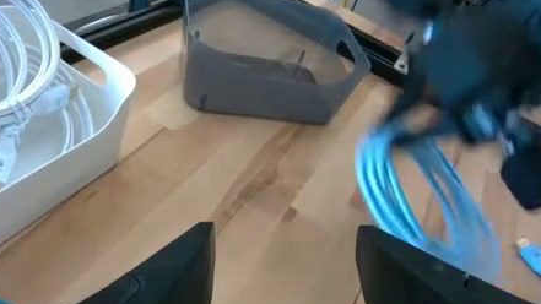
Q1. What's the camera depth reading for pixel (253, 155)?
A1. Around 406 mm.

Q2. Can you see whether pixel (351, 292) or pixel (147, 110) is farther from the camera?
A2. Pixel (147, 110).

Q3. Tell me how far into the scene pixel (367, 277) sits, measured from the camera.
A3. Around 97 mm.

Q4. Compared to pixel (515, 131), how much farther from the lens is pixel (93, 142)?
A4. Around 38 mm.

